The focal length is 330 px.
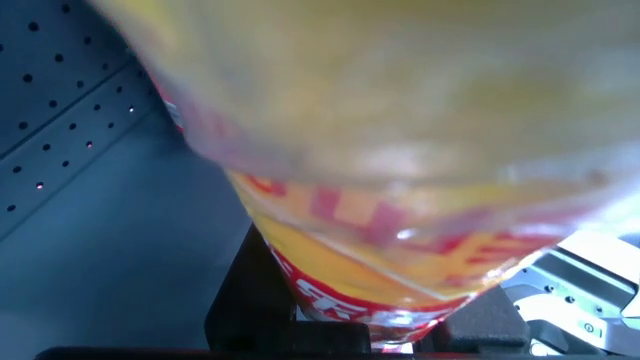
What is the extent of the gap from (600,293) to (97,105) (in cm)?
59.7

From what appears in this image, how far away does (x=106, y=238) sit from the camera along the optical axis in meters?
0.27

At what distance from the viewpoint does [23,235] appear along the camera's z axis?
0.26 metres

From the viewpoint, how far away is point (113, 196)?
284 millimetres

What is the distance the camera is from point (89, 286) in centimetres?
24.7

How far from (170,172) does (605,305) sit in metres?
0.53

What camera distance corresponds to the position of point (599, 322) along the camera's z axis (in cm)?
38.6

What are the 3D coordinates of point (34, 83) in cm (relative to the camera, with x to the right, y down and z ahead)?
(-20.3, -7.3, 23.2)

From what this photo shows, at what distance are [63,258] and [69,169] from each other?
0.08 m

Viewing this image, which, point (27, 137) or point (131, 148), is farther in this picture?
point (131, 148)

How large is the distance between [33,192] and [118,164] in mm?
64

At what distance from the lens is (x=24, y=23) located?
213mm

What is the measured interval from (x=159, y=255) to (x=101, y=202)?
2.94 inches

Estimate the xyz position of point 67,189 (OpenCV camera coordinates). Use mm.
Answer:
(-219, 3, 284)

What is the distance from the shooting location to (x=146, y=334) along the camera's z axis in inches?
9.22

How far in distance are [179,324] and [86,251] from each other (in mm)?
98

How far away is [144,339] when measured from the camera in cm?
23.3

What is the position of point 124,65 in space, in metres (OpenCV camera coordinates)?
(-0.172, -0.106, 0.288)

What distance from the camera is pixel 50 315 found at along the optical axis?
0.770 feet
